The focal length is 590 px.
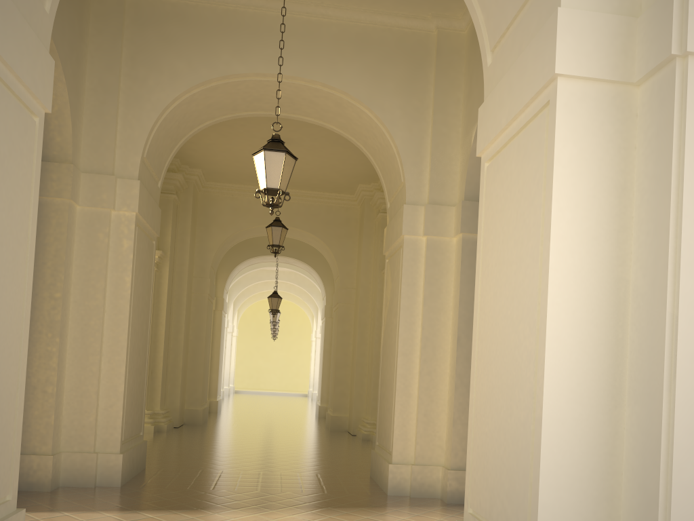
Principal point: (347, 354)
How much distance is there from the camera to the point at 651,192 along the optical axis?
143 inches

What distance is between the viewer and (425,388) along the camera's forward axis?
811 cm

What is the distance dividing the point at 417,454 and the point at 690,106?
5.51 metres

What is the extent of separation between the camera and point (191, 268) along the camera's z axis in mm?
15788

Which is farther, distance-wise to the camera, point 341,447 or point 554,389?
point 341,447

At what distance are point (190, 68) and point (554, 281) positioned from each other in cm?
636

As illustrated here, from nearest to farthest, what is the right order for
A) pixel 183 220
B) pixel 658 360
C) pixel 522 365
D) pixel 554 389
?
pixel 658 360
pixel 554 389
pixel 522 365
pixel 183 220

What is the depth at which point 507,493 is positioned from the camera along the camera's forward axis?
4.15 metres

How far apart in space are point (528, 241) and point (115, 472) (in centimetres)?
599

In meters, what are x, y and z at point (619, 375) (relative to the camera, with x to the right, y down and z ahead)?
(1.72, 0.13, 3.76)

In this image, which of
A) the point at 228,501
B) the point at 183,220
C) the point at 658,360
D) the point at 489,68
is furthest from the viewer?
the point at 183,220

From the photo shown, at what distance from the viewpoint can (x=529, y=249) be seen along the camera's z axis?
4030 millimetres

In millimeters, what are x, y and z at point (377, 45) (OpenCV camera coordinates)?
(419, -4295, 8244)

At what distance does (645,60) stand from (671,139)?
2.01ft

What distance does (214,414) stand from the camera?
2002 cm

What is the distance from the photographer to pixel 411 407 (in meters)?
8.18

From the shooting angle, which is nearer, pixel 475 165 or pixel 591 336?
pixel 591 336

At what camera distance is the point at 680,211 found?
343 cm

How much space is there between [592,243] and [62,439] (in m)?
6.64

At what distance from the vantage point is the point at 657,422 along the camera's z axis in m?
3.44

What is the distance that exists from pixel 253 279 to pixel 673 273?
27.4 m

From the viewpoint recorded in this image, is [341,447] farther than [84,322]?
Yes

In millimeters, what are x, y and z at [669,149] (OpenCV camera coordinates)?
(1890, -1205, 3482)
